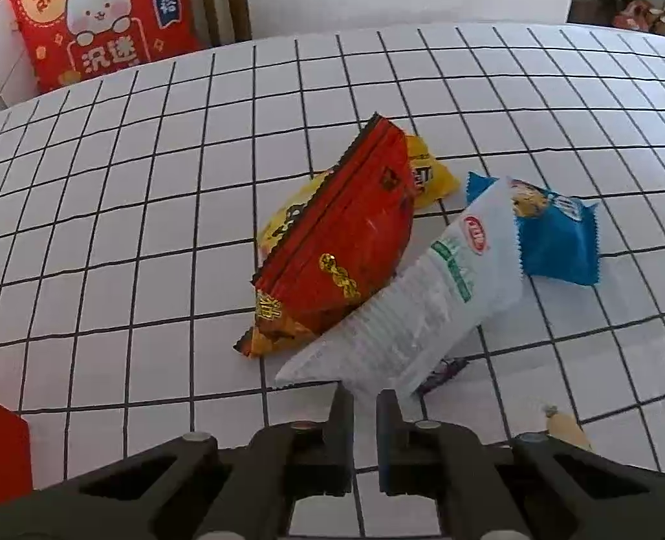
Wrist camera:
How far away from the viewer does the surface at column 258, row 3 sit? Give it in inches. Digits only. 37.1
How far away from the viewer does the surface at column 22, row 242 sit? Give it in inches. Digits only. 12.0
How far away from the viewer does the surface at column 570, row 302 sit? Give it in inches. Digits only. 9.8
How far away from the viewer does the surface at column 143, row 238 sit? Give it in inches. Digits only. 11.6
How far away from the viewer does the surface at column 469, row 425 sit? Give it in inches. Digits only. 8.5
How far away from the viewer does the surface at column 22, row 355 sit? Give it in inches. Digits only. 10.0
